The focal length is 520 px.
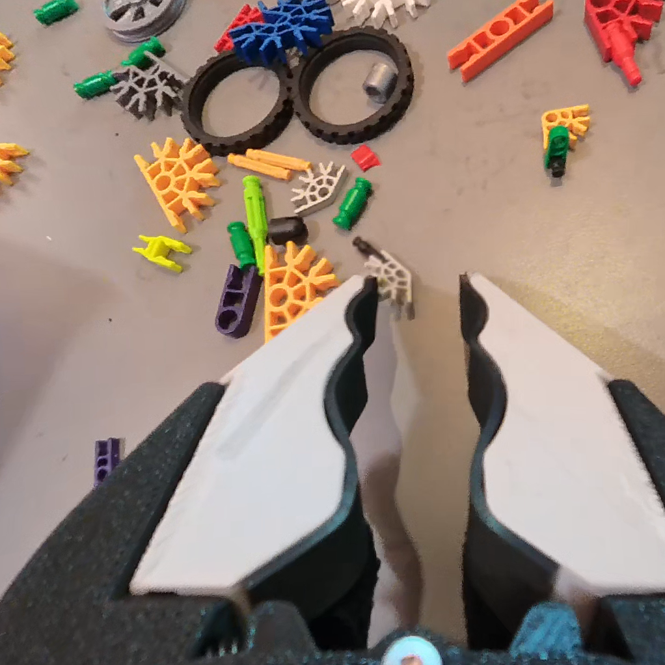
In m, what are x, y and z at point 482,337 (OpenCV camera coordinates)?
(0.031, 0.001, 0.101)

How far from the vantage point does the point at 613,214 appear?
0.467 ft

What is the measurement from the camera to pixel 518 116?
0.16 m

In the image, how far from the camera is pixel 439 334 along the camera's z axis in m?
0.15

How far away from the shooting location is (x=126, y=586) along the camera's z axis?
0.07m

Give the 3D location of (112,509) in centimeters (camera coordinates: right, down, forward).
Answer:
(-2.8, 2.4, 7.8)

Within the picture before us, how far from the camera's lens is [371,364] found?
158 millimetres

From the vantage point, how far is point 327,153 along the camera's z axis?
18.5 cm

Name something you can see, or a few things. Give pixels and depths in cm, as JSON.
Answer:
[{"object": "blue snowflake connector", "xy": [285, 27], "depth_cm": 19.5}, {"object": "small pale-grey fan-shaped plastic connector", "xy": [393, 274], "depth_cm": 16.1}, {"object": "orange-yellow fan connector", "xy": [295, 284], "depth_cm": 17.3}, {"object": "purple clip", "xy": [235, 305], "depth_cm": 18.1}]

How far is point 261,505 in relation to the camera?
7.5cm

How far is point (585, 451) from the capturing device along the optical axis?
0.244ft
